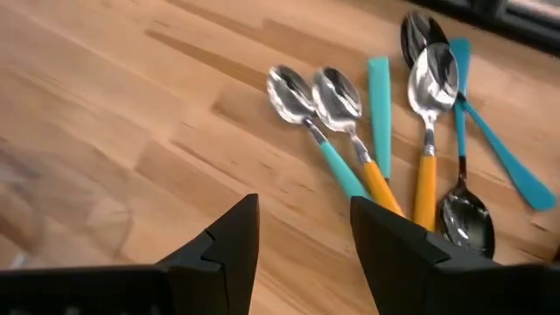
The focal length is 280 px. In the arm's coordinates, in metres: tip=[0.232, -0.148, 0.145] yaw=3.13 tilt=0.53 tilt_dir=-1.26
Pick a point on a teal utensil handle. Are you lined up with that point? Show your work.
Teal utensil handle: at (378, 65)
Going straight down, the gripper lands at: (327, 200)
Gap right in the image ≈ 0.048 m
Gap up in the image ≈ 0.118 m
Image right, in the arm's axes = (cos(yaw), sin(yaw)) = (cos(3.13), sin(3.13)) = (-1.000, 0.012)
Image up, in the arm's axes = (-sin(yaw), cos(yaw)) = (-0.012, -1.000)
Move = gap right × image right + gap up × image up = 0.048 × (-1.000, 0.012) + 0.118 × (-0.012, -1.000) = (-0.049, -0.117) m
New position = tip + move = (0.232, -0.148) + (-0.049, -0.117) = (0.183, -0.265) m
Distance to move = √((-0.049)² + (-0.117)²) = 0.127 m
Lined up (within 0.02 m)? 0.127 ≥ 0.02, so no
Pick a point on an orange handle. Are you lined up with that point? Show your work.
Orange handle: at (381, 193)
Going straight down, the gripper lands at: (327, 200)
Gap right in the image ≈ 0.046 m
Gap up in the image ≈ 0.006 m
Image right, in the arm's axes = (cos(yaw), sin(yaw)) = (cos(3.13), sin(3.13)) = (-1.000, 0.012)
Image up, in the arm's axes = (-sin(yaw), cos(yaw)) = (-0.012, -1.000)
Move = gap right × image right + gap up × image up = 0.046 × (-1.000, 0.012) + 0.006 × (-0.012, -1.000) = (-0.046, -0.005) m
New position = tip + move = (0.232, -0.148) + (-0.046, -0.005) = (0.186, -0.153) m
Distance to move = √((-0.046)² + (-0.005)²) = 0.046 m
Lined up (within 0.02 m)? 0.046 ≥ 0.02, so no
